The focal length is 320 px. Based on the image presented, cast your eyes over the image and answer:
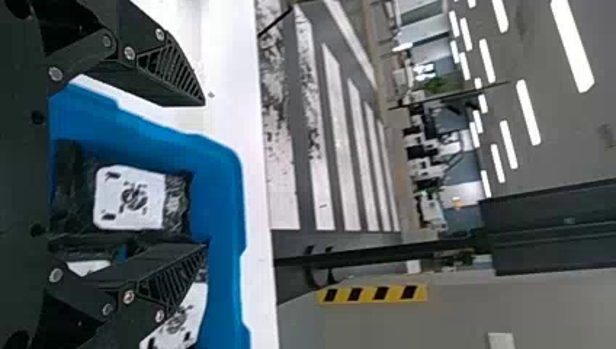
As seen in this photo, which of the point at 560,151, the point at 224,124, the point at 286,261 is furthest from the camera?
the point at 560,151

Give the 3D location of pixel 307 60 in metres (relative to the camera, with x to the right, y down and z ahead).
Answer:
(-0.051, -1.150, 3.208)

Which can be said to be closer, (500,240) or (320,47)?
(500,240)

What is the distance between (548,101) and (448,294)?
3.784 m

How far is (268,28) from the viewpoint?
2173 mm

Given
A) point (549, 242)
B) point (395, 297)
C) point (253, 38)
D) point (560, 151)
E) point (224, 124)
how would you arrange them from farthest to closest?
point (560, 151), point (395, 297), point (549, 242), point (253, 38), point (224, 124)

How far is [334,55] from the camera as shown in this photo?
423.8 cm

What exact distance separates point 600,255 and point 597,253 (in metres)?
0.010

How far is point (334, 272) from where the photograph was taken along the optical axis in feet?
8.981

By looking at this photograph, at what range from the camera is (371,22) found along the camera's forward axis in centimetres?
643.8

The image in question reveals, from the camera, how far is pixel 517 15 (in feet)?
15.714

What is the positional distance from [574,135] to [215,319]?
4.842 meters

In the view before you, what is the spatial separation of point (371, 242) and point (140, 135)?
399.4 cm

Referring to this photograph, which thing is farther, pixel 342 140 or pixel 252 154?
pixel 342 140

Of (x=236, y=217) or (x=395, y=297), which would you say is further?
(x=395, y=297)

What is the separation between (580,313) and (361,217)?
2.353 metres

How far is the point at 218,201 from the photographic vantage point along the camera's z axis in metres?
0.365

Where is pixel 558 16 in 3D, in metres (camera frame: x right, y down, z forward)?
(2.856, -1.816, 3.629)

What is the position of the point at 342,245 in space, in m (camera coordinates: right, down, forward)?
(0.290, 0.699, 3.073)

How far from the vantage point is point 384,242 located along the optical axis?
474.3 centimetres

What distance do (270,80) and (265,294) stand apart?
6.870 ft

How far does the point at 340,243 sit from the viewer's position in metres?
3.057

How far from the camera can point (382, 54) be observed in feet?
21.716
